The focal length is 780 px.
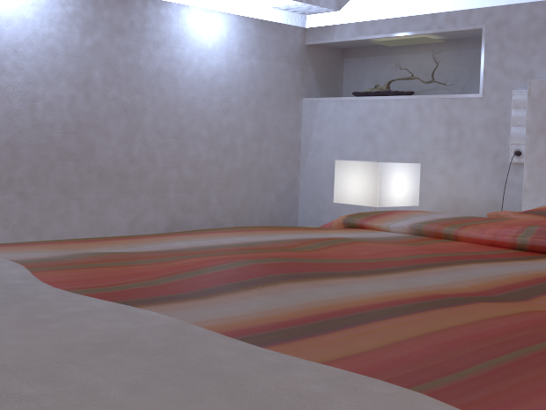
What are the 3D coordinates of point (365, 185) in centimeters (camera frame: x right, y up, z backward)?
(35, 7, -297)

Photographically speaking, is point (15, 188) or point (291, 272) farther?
point (15, 188)

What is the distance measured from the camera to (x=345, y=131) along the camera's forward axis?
3.74 meters

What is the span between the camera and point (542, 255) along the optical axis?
1794 millimetres

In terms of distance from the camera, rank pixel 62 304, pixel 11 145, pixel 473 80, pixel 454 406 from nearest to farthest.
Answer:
1. pixel 454 406
2. pixel 62 304
3. pixel 11 145
4. pixel 473 80

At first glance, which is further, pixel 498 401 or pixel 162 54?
pixel 162 54

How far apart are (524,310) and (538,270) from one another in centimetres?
46

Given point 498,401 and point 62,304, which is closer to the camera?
point 498,401

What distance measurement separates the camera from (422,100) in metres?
3.42

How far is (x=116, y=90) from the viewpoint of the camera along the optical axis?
3.18 meters

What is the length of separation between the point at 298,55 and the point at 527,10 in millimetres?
1214

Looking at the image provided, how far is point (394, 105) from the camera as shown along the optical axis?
11.6ft

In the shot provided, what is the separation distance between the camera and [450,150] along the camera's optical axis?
333 cm

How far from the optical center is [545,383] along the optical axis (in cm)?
72

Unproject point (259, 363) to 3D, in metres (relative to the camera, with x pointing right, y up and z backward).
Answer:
(-0.01, -0.14, -0.70)

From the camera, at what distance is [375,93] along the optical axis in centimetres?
368

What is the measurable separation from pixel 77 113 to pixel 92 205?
0.38 meters

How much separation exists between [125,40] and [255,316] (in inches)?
96.2

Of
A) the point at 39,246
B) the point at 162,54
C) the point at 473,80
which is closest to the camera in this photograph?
the point at 39,246

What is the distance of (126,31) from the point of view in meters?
3.19

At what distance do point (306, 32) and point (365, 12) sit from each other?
1.27ft

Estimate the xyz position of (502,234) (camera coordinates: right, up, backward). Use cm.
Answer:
(56, -7, -193)

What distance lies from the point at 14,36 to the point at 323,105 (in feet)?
5.13
